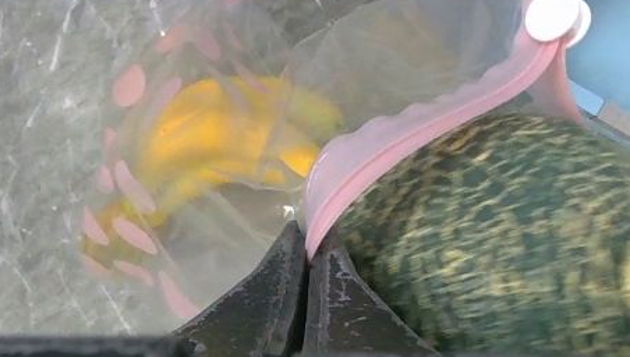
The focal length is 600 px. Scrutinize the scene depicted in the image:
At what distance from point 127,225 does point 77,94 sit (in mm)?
102

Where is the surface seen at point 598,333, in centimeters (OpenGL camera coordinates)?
(6.1, -3.3, -12.7)

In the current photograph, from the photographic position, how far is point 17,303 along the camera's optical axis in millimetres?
434

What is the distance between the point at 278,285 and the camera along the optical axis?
0.332ft

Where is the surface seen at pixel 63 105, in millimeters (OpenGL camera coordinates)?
(-179, 52, -433)

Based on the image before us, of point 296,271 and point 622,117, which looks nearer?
point 296,271

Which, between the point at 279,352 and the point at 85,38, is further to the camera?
the point at 85,38

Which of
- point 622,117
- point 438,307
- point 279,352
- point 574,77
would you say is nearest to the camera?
point 279,352

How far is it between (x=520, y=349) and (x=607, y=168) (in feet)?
0.17

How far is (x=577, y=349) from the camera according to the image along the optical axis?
0.13m

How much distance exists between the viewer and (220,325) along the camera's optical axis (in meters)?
0.09

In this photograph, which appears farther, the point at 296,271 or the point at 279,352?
the point at 296,271

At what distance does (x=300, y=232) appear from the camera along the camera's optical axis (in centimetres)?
13.4

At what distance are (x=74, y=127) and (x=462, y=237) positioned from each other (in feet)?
1.20

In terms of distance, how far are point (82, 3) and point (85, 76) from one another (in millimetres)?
52

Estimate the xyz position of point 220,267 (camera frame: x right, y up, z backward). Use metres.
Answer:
(-0.063, -0.059, -0.410)

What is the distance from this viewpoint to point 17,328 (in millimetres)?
434

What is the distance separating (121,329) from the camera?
0.43 m

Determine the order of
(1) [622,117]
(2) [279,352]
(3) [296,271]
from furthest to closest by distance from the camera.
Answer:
(1) [622,117]
(3) [296,271]
(2) [279,352]

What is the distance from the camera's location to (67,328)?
0.43 m

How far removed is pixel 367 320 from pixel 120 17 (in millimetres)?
398

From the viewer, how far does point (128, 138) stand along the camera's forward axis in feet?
1.38

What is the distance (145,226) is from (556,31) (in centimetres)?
33.6
